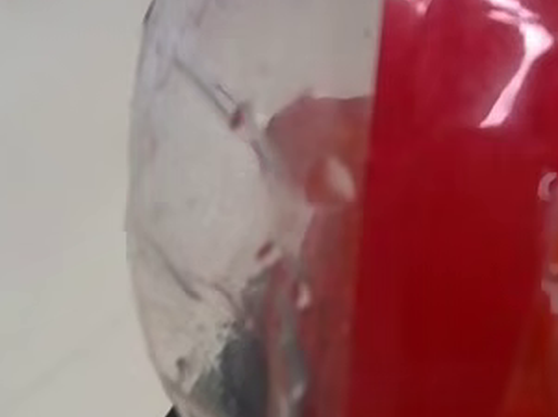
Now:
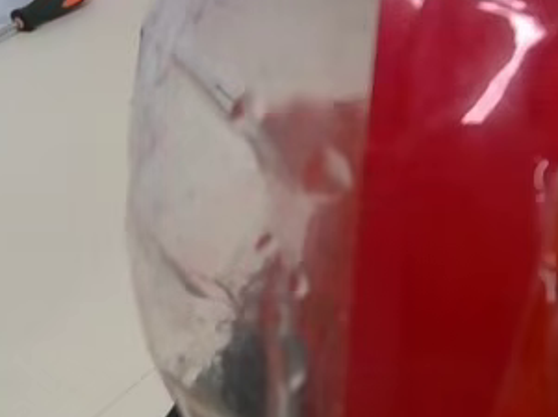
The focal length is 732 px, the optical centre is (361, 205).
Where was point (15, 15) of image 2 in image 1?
out of view
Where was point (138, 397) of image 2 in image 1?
[111, 337]
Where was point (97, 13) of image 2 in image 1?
out of view
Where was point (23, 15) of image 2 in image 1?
out of view
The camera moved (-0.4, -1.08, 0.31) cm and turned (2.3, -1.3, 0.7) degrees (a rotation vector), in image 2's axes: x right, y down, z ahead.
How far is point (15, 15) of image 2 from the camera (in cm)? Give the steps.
In image 1: out of view, so can't triangulate
Estimated depth ~ 61.7 cm
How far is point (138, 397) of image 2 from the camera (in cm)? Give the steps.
In image 1: (111, 337)
Lens distortion: small
Corrected for the turn = (111, 337) rotated by (-2.3, 1.3, -0.7) degrees = (129, 369)
Shift in y = 369 - 397 = -28 px
Pixels from centre = 369 - 205 = 164 px
Depth = (focal length * move down - pixels from centre * move ahead) / shift = (732 * (-1.08) - 164 * 0.31) / (-28) = (-790.56 - 50.84) / (-28) = -841.4 / (-28) = 30.1 cm
